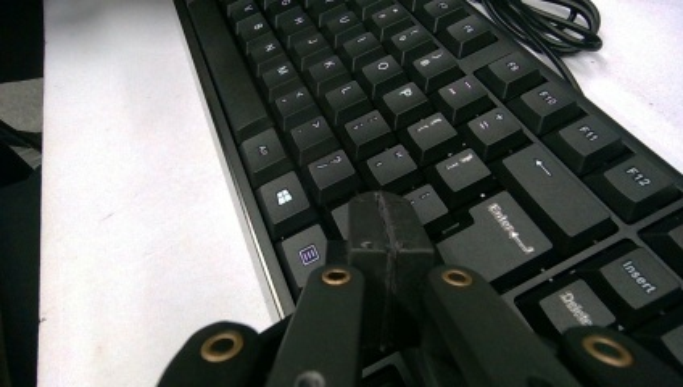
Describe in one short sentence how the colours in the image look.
The image looks muted, with mostly black, white and grey tones.
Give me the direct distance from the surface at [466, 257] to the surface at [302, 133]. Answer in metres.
0.075
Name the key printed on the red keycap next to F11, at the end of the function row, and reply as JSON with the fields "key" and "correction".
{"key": "F12", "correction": "The keycap is black, not red."}
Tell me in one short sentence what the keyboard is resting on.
The keyboard is resting on a white surface.
